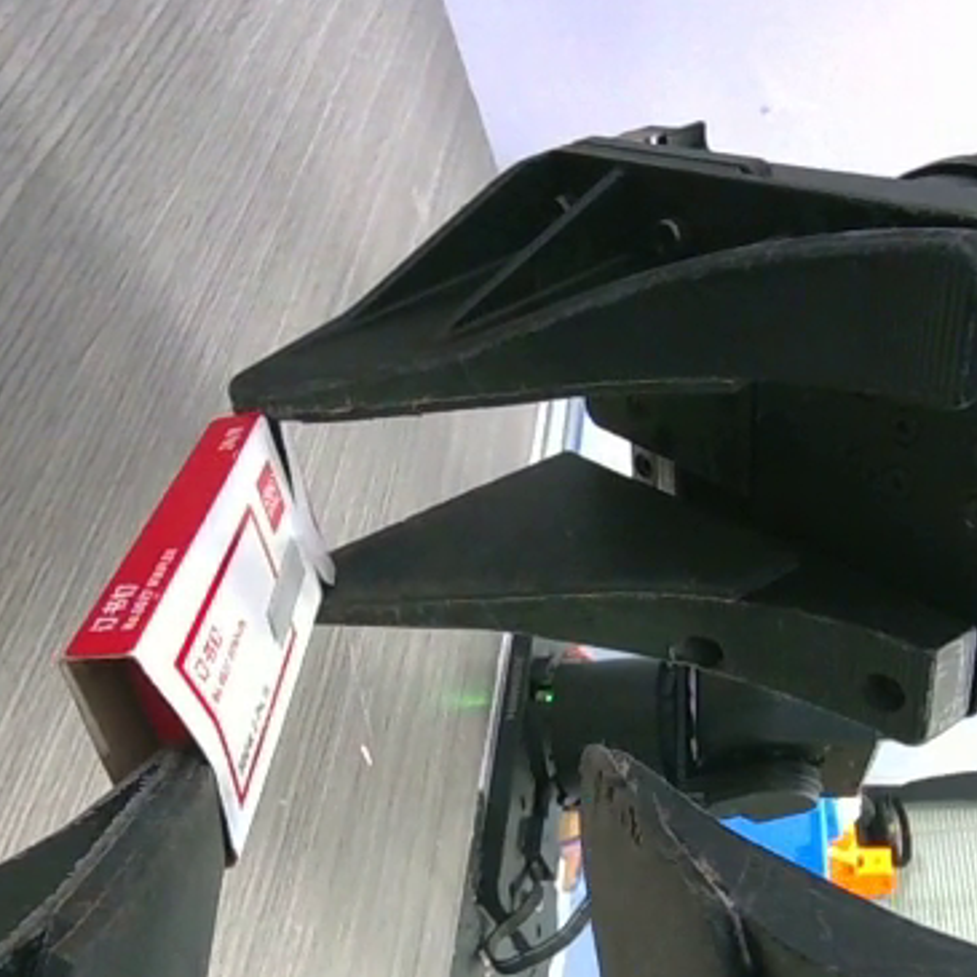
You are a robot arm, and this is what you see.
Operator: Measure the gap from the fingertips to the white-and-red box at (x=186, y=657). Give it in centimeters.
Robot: 3.4 centimeters
